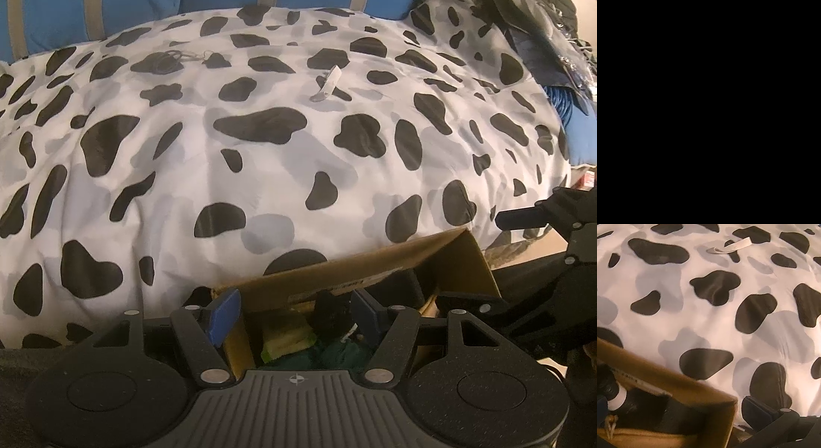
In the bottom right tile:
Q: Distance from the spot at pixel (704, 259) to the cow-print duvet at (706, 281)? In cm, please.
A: 5.3 cm
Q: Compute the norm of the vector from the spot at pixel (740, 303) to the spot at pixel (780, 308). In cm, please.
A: 6.3 cm
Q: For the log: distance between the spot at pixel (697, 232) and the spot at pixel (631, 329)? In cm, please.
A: 23.1 cm
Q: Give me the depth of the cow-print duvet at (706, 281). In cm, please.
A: 28.8 cm
